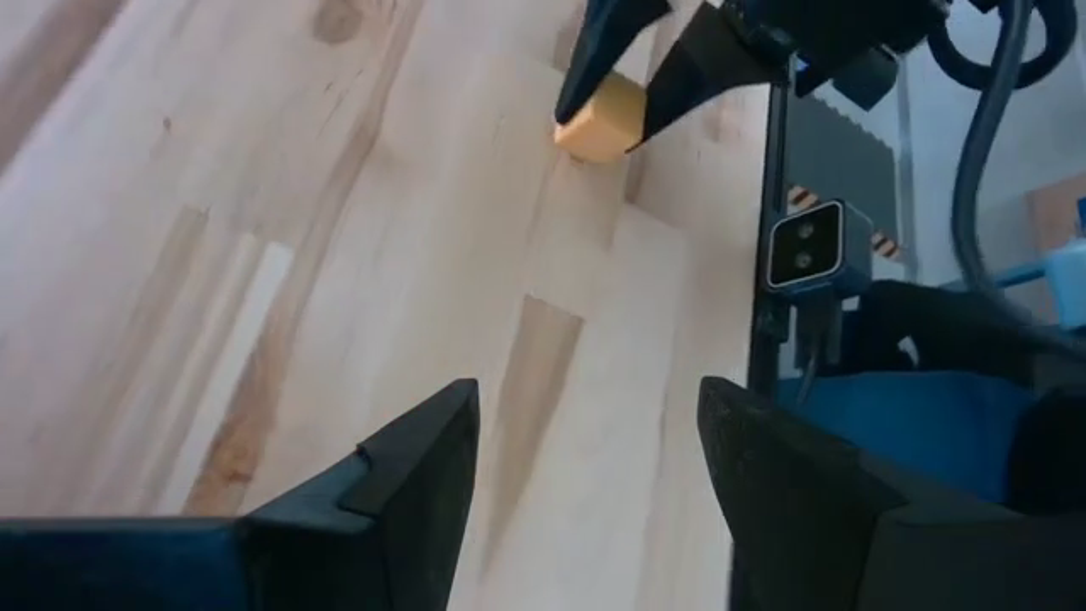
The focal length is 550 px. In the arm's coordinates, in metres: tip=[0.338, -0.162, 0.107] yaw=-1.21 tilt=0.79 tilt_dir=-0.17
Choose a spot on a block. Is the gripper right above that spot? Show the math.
Block: pixel (601, 117)
Where the gripper would land: (432, 444)
Gap right in the image ≈ 0.055 m
Gap up in the image ≈ 0.141 m
Image right, in the arm's axes = (cos(yaw), sin(yaw)) = (cos(-1.21), sin(-1.21)) = (0.353, -0.936)
Image up, in the arm's axes = (-sin(yaw), cos(yaw)) = (0.936, 0.353)
Move = gap right × image right + gap up × image up = 0.055 × (0.353, -0.936) + 0.141 × (0.936, 0.353) = (0.151, -0.002) m
Target = tip + move = (0.338, -0.162) + (0.151, -0.002) = (0.489, -0.164) m
Length of the move = √(0.151² + (-0.002)²) = 0.151 m
Lined up (within 0.02 m)? 0.151 ≥ 0.02, so no
